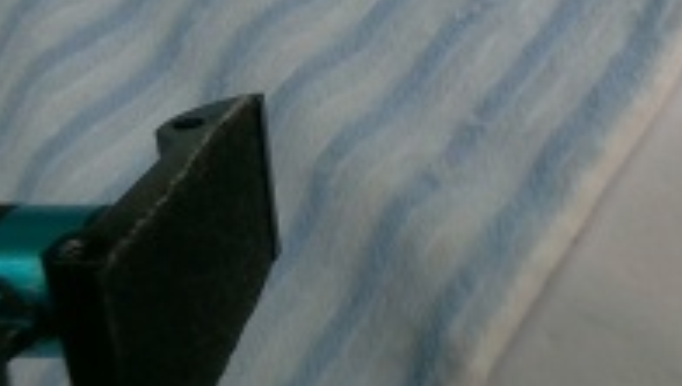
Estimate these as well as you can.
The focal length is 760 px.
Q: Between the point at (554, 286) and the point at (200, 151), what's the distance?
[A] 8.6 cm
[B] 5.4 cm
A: A
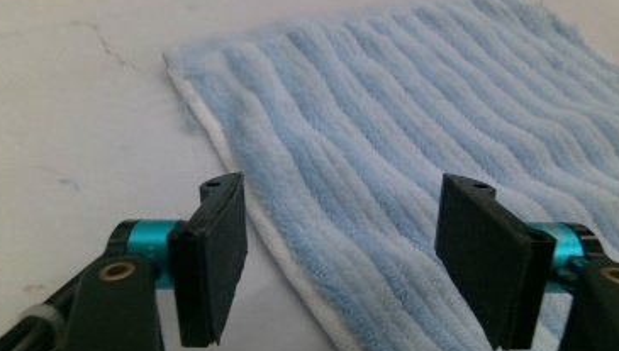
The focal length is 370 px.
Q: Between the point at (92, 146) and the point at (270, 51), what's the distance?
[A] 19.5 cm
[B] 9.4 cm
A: B
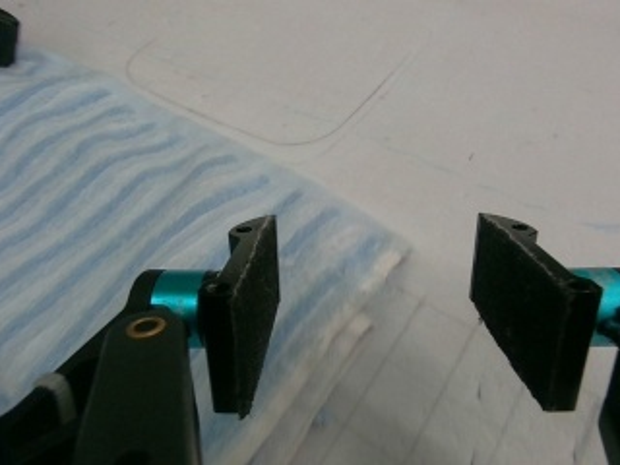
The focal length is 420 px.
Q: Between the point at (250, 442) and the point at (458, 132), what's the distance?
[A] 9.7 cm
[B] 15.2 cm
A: B
